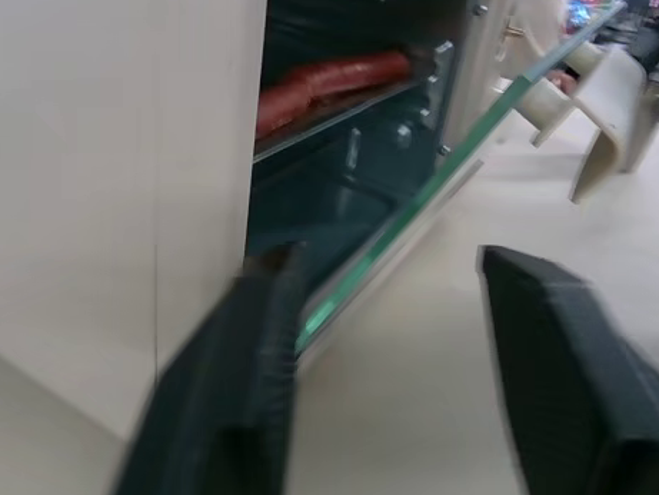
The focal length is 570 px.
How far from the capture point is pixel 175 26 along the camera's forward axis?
115 mm

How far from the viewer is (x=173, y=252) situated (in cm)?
13.8

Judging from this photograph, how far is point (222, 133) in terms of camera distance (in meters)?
0.121

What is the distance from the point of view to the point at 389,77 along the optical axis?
303 millimetres

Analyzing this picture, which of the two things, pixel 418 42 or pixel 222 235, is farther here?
pixel 418 42

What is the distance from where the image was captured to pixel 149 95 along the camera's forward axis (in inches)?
4.86

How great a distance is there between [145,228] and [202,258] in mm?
17

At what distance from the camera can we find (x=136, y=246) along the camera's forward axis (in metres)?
0.142

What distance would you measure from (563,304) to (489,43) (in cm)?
28.0

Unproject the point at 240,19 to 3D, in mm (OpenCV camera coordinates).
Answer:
(-17, -45, 110)

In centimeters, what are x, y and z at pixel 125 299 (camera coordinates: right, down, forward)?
(-5.4, 1.4, 15.2)

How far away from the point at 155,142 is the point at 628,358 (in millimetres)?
104

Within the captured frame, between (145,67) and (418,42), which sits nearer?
(145,67)

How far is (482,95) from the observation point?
1.114 ft

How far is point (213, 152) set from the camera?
0.123 m

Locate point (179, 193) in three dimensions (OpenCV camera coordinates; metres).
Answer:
(-0.034, -0.012, 0.130)

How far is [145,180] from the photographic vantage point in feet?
0.435

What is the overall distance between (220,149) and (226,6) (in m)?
0.029

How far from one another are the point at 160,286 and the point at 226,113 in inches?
1.97

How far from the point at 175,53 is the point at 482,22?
0.784 feet
